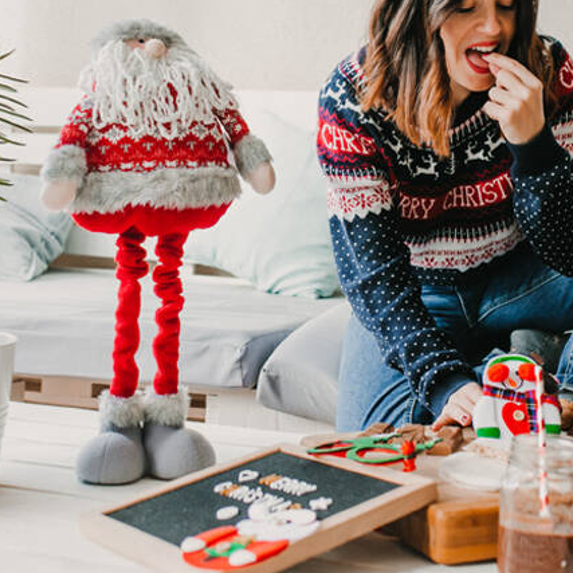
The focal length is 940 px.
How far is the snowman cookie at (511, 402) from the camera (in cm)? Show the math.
Edges: (472, 411), (561, 411)
Actual span ≈ 7.9 cm
Span in the image = 561 - 472 = 89 px
Distance = focal length * actual span / span in the image = 940 * 7.9 / 89 = 83.4 cm
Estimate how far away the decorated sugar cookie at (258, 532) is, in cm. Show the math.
Edges: (196, 568), (313, 509)
Actual span ≈ 8.8 cm
Span in the image = sqrt((313 - 196)^2 + (568 - 509)^2) = 131 px
Distance = focal length * actual span / span in the image = 940 * 8.8 / 131 = 63.1 cm
